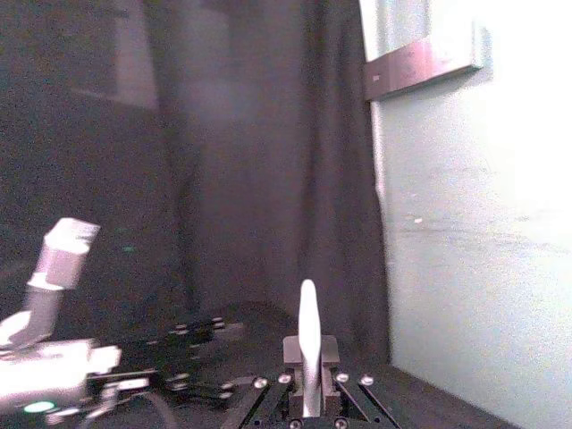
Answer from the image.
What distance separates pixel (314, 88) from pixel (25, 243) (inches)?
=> It comes to 27.1 in.
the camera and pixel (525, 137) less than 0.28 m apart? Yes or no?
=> no
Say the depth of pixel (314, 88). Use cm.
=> 83.2 cm.
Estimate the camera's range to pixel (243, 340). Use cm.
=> It's roughly 64.8 cm from the lens.
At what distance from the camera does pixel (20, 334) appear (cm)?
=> Somewhere near 29.0 cm.
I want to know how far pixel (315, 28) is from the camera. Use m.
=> The depth is 0.813 m.
